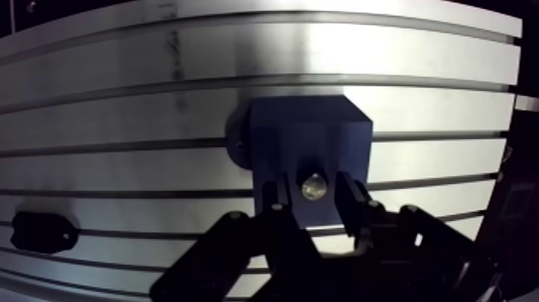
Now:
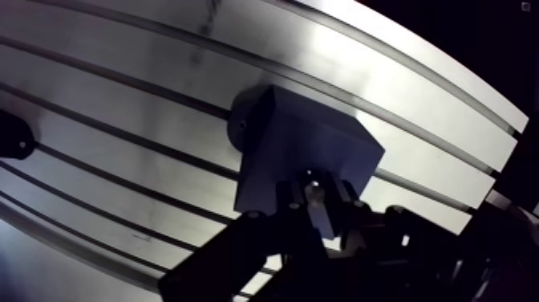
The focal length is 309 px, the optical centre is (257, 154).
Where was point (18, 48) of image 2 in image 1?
[26, 155]
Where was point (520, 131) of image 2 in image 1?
[519, 35]
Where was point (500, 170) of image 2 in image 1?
[515, 83]
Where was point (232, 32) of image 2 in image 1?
[201, 66]
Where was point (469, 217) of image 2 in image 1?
[504, 141]
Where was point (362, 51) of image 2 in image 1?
[328, 29]
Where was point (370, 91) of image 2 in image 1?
[353, 64]
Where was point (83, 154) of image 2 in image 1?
[121, 224]
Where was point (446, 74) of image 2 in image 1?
[420, 14]
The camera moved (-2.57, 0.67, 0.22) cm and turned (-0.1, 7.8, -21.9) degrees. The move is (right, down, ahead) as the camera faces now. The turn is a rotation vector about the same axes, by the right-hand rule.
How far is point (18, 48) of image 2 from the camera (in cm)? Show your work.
Match in image 1: (26, 155)
Lens distortion: too large to triangulate
Depth ≈ 22.4 cm
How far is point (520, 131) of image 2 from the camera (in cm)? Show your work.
Match in image 1: (519, 35)
Lens distortion: too large to triangulate
Depth ≈ 24.0 cm
